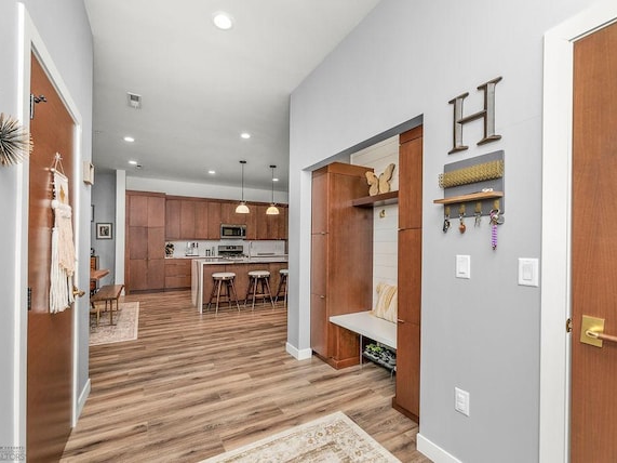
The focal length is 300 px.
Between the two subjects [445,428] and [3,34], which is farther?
[445,428]

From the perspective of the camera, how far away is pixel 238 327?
4.70 m

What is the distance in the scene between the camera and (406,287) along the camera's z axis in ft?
7.64

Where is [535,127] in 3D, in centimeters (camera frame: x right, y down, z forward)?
(105, -48, 141)

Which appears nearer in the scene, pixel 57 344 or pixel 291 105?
pixel 57 344

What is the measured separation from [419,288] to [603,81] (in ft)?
4.80

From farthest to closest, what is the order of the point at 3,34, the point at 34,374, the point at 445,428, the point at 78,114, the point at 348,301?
the point at 348,301 → the point at 78,114 → the point at 445,428 → the point at 34,374 → the point at 3,34

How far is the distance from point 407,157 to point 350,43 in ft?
3.96

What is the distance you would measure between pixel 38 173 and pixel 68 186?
55 cm

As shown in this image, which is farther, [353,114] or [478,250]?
[353,114]

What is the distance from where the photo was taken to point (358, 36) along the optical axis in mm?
2580

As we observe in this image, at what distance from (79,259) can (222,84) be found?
2332mm

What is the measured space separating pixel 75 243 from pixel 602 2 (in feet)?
10.3

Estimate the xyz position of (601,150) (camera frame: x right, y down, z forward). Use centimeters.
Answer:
(119, -33, 124)

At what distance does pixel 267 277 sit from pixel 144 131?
11.2 feet

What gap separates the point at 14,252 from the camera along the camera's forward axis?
3.99 feet

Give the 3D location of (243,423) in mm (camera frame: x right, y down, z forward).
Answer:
(-476, 1404, 2226)

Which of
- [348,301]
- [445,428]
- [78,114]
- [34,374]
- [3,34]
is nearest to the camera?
[3,34]

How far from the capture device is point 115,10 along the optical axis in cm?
237

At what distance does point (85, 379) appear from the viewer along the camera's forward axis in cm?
258

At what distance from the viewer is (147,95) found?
371 cm

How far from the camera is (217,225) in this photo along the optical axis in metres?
8.82

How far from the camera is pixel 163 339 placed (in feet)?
13.5
